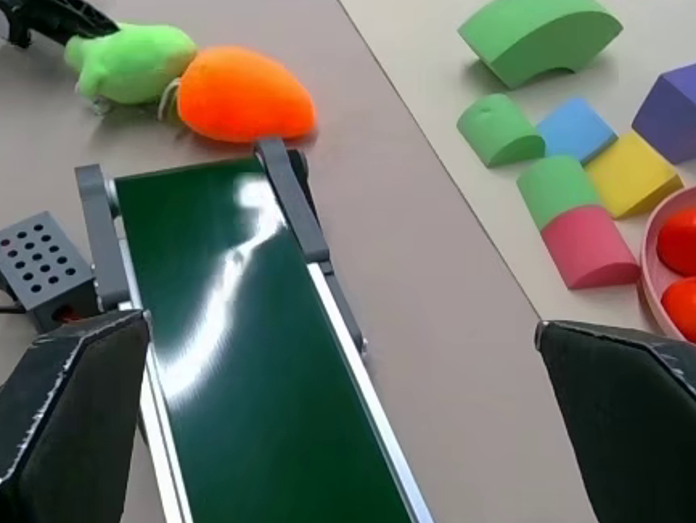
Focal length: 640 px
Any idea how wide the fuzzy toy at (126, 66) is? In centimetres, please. 5.3
